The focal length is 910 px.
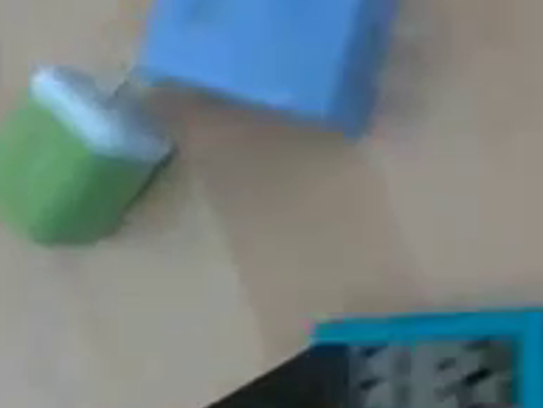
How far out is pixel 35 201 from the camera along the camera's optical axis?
0.26 m

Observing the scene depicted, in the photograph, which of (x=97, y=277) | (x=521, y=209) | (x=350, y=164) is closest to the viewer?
(x=521, y=209)

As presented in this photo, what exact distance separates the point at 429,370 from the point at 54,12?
158 mm

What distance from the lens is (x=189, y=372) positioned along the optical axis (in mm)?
277

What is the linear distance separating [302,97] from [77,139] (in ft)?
0.20

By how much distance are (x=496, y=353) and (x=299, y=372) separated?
0.466 ft

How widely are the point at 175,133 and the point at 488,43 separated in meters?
0.10

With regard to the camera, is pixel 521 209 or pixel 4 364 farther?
pixel 4 364

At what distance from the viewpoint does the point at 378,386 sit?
9.46 inches

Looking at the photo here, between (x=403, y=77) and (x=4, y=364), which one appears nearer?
(x=403, y=77)

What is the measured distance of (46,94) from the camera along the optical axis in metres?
0.26

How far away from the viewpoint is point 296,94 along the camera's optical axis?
0.24 metres

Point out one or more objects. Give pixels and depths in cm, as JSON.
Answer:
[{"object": "teal block", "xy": [434, 381], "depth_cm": 23.4}, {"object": "blue block", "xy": [271, 18], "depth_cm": 24.4}]

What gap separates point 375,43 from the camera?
0.25 metres

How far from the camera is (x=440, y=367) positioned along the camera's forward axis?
0.769ft

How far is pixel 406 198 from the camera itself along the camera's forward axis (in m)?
0.25

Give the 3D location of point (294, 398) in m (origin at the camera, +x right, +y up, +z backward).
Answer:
(0.002, -0.019, -0.090)

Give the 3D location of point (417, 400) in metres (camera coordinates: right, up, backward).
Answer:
(0.038, -0.051, -0.236)
